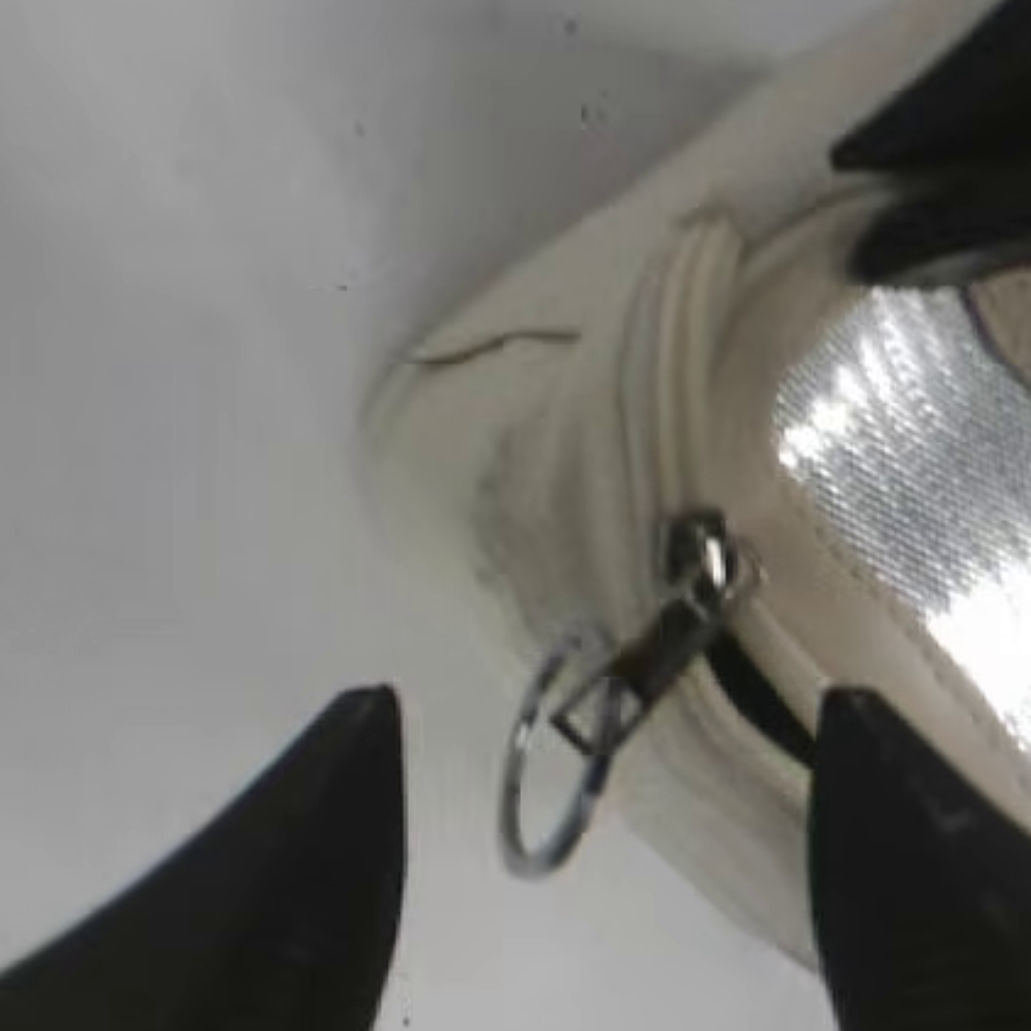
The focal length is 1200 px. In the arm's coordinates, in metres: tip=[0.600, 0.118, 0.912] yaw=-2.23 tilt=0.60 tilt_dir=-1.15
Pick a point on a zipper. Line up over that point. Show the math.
Zipper: at (658, 421)
Where the gripper would land: (386, 701)
Error right in the image ≈ 0.006 m
Error up in the image ≈ 0.038 m
Image right, in the arm's axes = (cos(yaw), sin(yaw)) = (cos(-2.23), sin(-2.23)) = (-0.612, -0.790)
Image up, in the arm's axes = (-sin(yaw), cos(yaw)) = (0.790, -0.612)
Move = error right * image right + error up * image up = 0.006 * (-0.612, -0.790) + 0.038 * (0.790, -0.612) = (0.026, -0.028) m
Target = tip + move = (0.600, 0.118) + (0.026, -0.028) = (0.626, 0.090) m
Length of the move = sqrt(0.026^2 + (-0.028)^2) = 0.038 m
Lined up before the move (within 0.02 m)? 0.038 >= 0.02, so no
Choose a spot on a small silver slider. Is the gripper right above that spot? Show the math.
Small silver slider: at (699, 568)
Where the gripper would land: (386, 701)
Error right in the image ≈ 0.010 m
Error up in the image ≈ 0.023 m
Image right, in the arm's axes = (cos(yaw), sin(yaw)) = (cos(-2.23), sin(-2.23)) = (-0.612, -0.790)
Image up, in the arm's axes = (-sin(yaw), cos(yaw)) = (0.790, -0.612)
Move = error right * image right + error up * image up = 0.010 * (-0.612, -0.790) + 0.023 * (0.790, -0.612) = (0.012, -0.022) m
Target = tip + move = (0.600, 0.118) + (0.012, -0.022) = (0.612, 0.096) m
Length of the move = sqrt(0.012^2 + (-0.022)^2) = 0.025 m
Lined up (within 0.02 m)? 0.025 >= 0.02, so no
